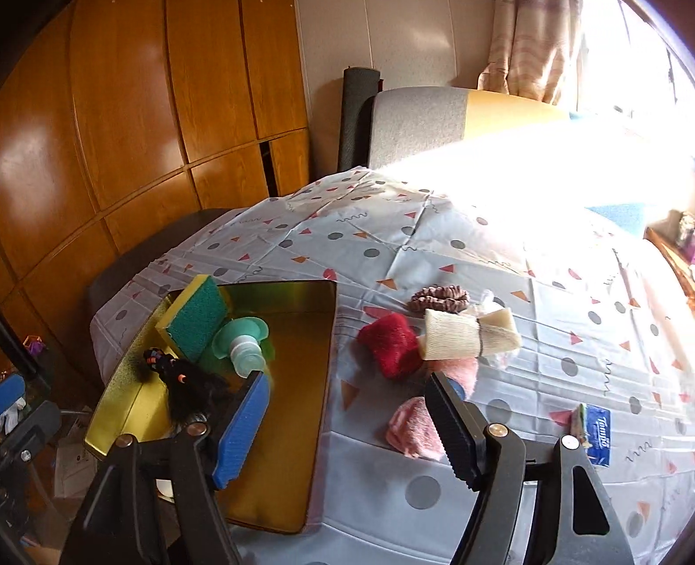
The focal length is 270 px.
depth at the brown scrunchie near x=438, y=298 ... 34.3 cm
the green silicone bottle near x=243, y=342 / the pink fluffy cloth near x=412, y=428 distance ... 19.5 cm
3D dist the gold tray near x=313, y=347 to the cream rolled sock near x=469, y=334 ... 18.0 cm
the yellow-green sponge near x=197, y=316 camera distance ... 30.7 cm
measured depth of the gold tray near x=313, y=347 ... 31.9 cm
camera range to the pink fluffy cloth near x=412, y=428 ... 19.4 cm
the cream rolled sock near x=469, y=334 range from camera ... 24.1 cm
